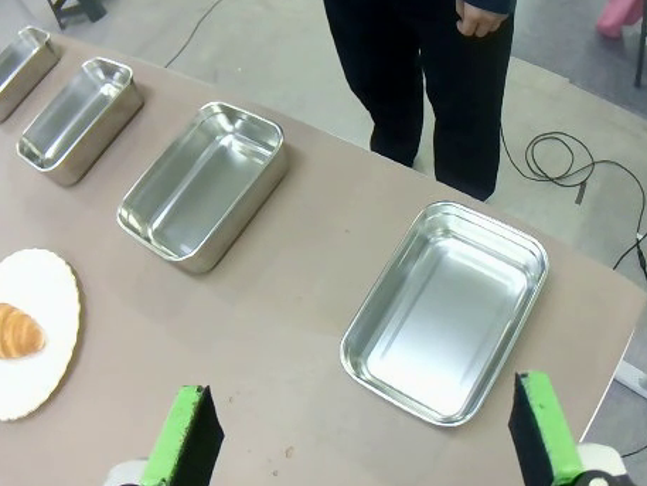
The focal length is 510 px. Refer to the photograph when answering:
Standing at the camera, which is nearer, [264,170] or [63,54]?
[264,170]

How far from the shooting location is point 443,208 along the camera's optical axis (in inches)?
17.93

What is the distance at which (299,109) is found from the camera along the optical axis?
1.823 meters

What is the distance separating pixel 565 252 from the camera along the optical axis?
1.523ft

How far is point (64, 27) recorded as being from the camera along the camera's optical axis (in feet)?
8.081

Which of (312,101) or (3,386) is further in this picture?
(312,101)

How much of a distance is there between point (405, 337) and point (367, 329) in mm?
39

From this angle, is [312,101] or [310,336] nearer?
[310,336]

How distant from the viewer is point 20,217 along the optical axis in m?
0.648

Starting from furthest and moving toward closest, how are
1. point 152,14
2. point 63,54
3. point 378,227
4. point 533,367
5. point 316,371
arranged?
1. point 152,14
2. point 63,54
3. point 378,227
4. point 316,371
5. point 533,367

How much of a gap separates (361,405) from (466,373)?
0.327 feet

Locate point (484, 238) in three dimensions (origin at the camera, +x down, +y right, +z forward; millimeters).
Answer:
(-5, 150, 459)

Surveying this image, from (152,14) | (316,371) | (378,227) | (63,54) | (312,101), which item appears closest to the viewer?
(316,371)

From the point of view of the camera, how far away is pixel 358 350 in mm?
454

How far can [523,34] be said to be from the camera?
1.786 metres

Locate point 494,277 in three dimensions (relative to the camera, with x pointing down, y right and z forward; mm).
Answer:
(31, 164, 469)

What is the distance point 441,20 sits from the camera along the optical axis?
32.15 inches

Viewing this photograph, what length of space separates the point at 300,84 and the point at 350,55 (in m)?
0.811

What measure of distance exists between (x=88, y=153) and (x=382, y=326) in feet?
1.477

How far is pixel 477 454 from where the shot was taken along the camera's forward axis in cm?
40.2

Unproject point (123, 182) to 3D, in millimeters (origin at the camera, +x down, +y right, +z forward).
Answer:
(-81, -258, 625)

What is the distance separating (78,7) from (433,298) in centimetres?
284.2

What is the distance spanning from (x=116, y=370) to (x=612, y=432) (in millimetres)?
1177
